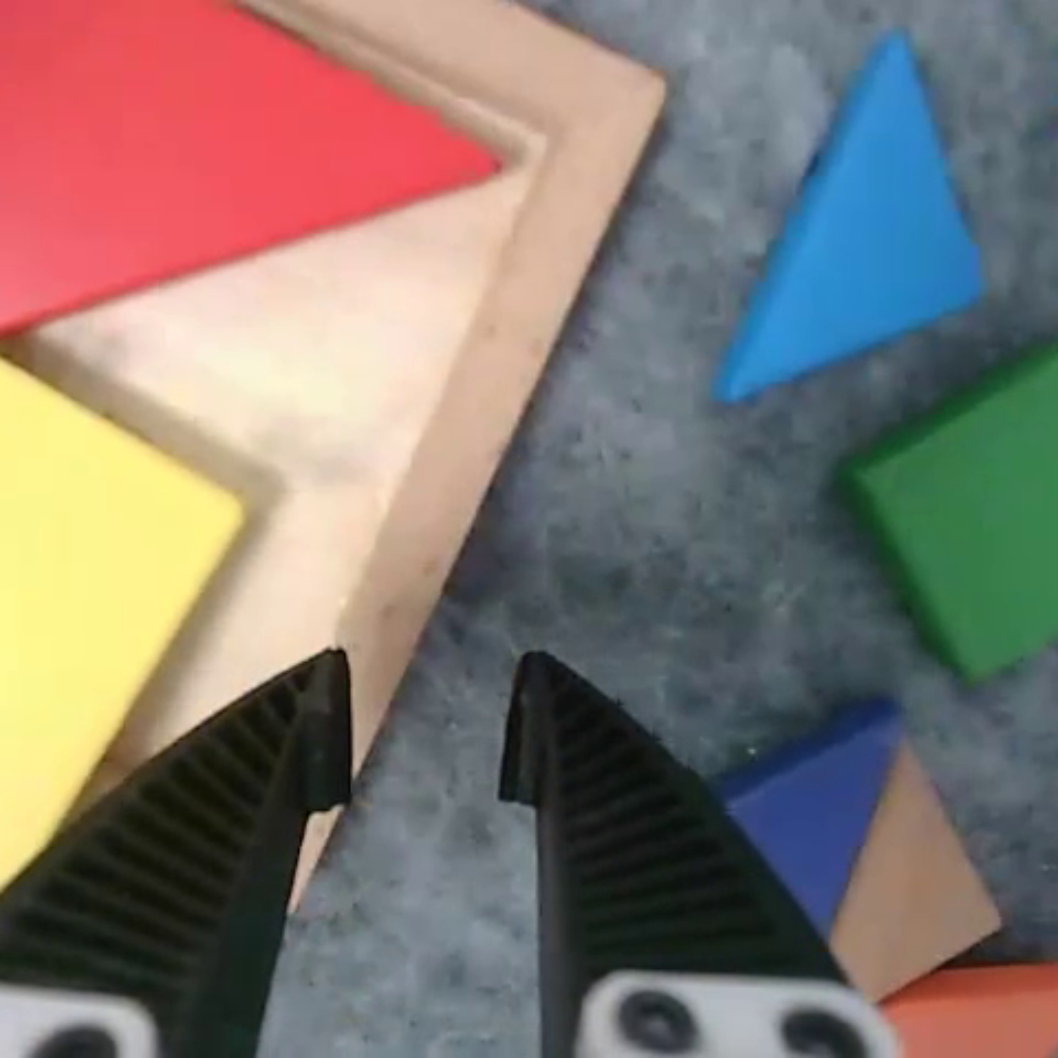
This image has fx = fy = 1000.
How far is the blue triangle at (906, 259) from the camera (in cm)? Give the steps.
Actual size ≈ 2.5 cm
Opposite edges: (792, 208), (979, 292)
Size in the image = sqrt((979 - 792)^2 + (292 - 208)^2) = 205 px
Depth = focal length * actual size / size in the image = 1000 * 2.5 / 205 = 12.2 cm
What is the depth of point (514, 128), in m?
0.125
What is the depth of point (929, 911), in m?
0.143
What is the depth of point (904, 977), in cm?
14.5
